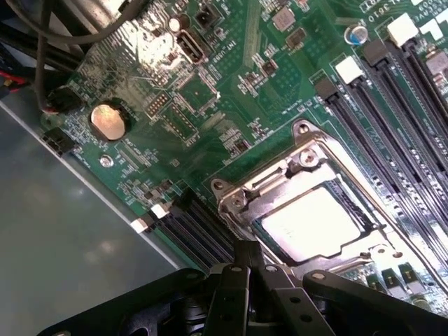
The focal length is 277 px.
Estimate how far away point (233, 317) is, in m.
0.076
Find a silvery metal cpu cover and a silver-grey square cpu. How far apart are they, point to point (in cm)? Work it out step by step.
Silvery metal cpu cover: pixel (239, 202), depth: about 15.5 cm
Silver-grey square cpu: pixel (311, 220), depth: about 14.8 cm
Offset in the image plane: about 4.0 cm
Depth offset = 15.5 - 14.8 = 0.7 cm
Distance = sqrt(offset in the image plane^2 + depth offset^2) = sqrt(4.0^2 + 0.7^2) = 4.1 cm
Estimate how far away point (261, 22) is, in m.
0.115
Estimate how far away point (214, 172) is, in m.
0.155
